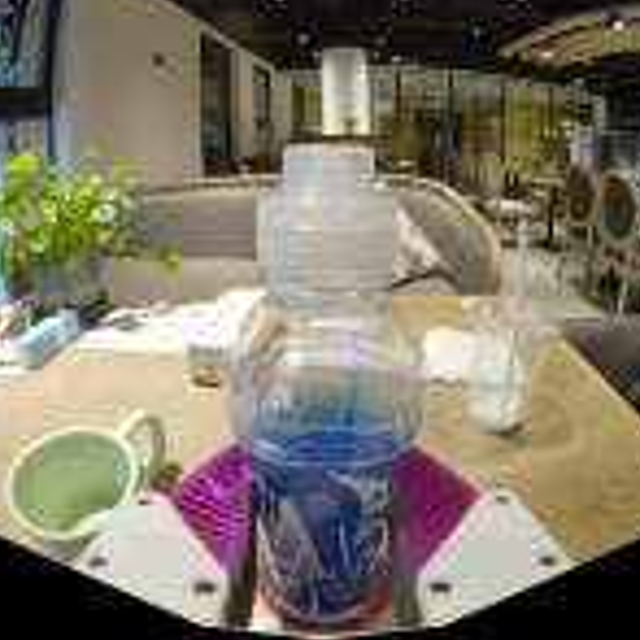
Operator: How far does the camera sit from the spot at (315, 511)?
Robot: Close to 9.9 centimeters.
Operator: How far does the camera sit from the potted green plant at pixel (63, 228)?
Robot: Close to 45.7 centimeters.
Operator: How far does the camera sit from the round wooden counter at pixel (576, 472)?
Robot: Close to 25.9 centimeters.
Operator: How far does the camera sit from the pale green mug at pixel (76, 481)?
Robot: Close to 21.9 centimeters.
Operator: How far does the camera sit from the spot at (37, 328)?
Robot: Close to 43.3 centimeters.
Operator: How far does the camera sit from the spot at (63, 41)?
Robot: Close to 121.5 centimeters.
